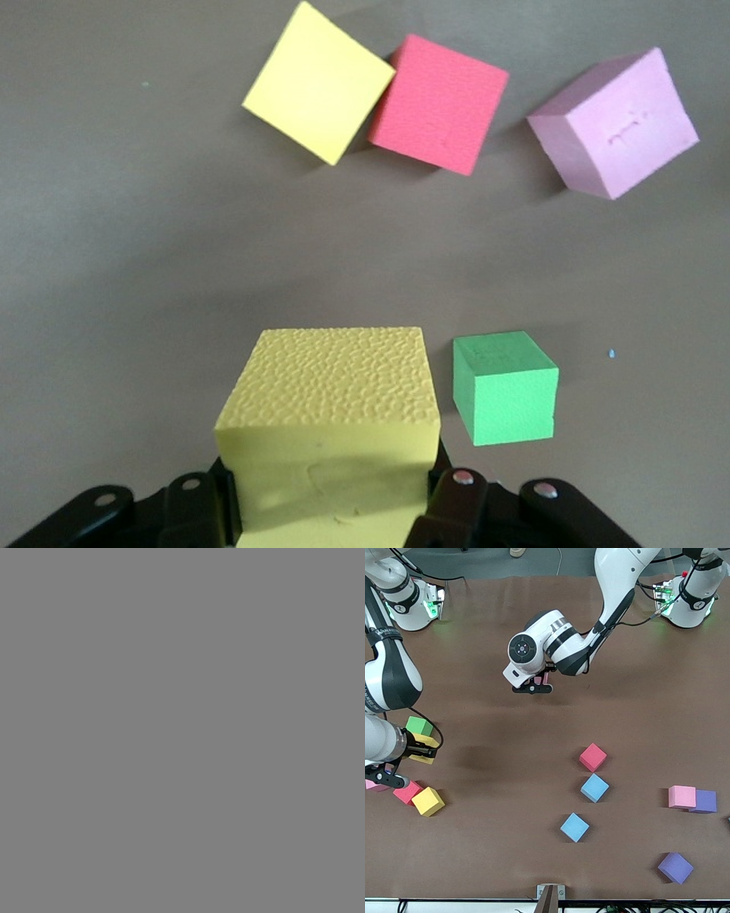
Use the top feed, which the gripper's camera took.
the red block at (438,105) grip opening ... 6.1 cm
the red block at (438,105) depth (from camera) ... 24.6 cm
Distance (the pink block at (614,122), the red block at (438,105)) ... 10.4 cm
